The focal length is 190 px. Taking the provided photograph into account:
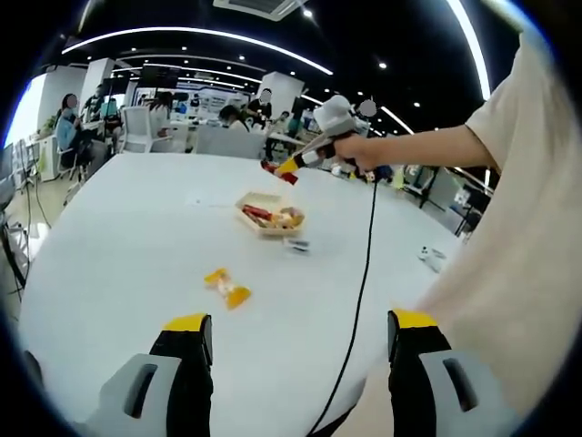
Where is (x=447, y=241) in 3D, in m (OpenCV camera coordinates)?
(1.067, 0.117, 1.047)

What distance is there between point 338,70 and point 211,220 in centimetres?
497.7

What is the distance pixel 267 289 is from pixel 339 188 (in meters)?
0.922

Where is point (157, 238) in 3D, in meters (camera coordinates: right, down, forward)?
(-0.301, 0.030, 0.342)

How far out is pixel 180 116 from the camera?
440.4 cm

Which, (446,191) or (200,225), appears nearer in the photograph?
(200,225)

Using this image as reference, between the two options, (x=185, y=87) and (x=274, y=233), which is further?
(x=185, y=87)

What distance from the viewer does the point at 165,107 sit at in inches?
52.00

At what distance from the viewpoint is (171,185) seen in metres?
0.554

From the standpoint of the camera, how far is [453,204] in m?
4.069

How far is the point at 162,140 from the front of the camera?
4.760 ft

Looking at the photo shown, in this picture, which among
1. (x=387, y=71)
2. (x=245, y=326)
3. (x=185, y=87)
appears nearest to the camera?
(x=245, y=326)

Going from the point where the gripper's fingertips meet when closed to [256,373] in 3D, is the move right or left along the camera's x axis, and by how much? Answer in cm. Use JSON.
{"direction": "left", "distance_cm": 5.0}

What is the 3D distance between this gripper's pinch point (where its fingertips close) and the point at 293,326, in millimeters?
200

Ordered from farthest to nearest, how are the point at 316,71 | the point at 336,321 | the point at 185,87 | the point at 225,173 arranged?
the point at 185,87 → the point at 316,71 → the point at 225,173 → the point at 336,321

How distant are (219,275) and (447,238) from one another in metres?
1.536

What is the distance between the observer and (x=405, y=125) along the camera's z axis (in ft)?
14.997

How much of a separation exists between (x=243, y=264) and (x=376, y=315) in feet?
0.983

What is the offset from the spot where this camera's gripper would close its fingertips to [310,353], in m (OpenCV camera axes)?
(0.025, 0.147, 0.125)

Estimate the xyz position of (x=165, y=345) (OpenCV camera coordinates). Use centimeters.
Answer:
(-6.2, 5.7, 6.2)

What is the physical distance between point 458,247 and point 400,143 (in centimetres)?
132.5

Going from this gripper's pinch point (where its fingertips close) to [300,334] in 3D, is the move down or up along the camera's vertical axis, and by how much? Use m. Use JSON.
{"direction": "down", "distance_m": 0.126}

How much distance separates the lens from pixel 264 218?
0.542m

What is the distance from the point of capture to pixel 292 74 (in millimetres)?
4348

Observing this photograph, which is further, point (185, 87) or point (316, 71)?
point (185, 87)

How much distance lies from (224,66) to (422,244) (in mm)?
6666

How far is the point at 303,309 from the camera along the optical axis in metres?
0.325
